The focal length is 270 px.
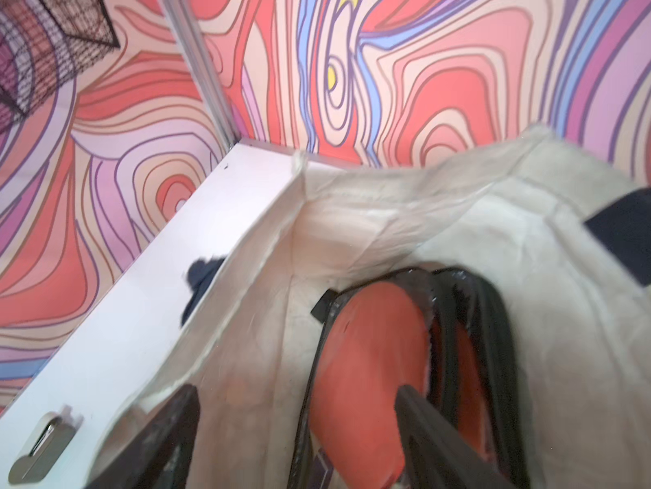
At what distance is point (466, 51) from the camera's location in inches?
13.76

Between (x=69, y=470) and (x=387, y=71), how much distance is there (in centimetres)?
63.1

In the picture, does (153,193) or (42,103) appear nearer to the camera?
(42,103)

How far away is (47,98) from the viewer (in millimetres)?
332

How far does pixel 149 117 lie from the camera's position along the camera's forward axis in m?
0.46

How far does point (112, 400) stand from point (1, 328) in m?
0.21

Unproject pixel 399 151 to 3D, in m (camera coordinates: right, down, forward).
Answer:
(0.123, -0.148, 0.484)

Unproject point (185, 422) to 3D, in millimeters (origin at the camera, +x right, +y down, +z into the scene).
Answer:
(-42, 50, 78)

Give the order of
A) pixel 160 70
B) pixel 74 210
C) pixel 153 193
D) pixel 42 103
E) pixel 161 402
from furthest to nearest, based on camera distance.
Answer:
pixel 153 193 > pixel 160 70 > pixel 74 210 > pixel 42 103 > pixel 161 402

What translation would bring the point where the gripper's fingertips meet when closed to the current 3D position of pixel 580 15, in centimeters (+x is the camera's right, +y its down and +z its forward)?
(25.3, -25.6, 20.0)

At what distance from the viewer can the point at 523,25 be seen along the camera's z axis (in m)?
0.31

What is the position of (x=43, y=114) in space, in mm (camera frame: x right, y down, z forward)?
(-387, -167, 333)

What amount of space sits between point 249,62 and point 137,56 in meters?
0.18

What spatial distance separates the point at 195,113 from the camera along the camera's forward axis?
546mm

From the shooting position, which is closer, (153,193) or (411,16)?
(411,16)

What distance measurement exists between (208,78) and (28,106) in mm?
295

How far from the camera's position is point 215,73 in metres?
0.53

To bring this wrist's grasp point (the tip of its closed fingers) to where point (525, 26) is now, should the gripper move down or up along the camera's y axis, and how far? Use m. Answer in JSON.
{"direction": "up", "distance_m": 0.264}

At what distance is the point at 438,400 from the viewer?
172 mm

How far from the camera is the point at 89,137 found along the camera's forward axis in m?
0.39

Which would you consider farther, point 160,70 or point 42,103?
point 160,70

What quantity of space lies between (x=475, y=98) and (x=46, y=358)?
0.75 m

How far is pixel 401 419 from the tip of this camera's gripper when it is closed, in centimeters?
3.6

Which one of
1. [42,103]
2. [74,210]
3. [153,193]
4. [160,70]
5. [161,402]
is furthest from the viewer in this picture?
[153,193]

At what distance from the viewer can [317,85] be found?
46.5 cm

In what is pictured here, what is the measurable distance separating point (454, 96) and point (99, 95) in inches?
20.48

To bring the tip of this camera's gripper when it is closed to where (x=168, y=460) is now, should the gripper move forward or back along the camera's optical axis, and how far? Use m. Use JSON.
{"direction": "back", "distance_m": 0.026}
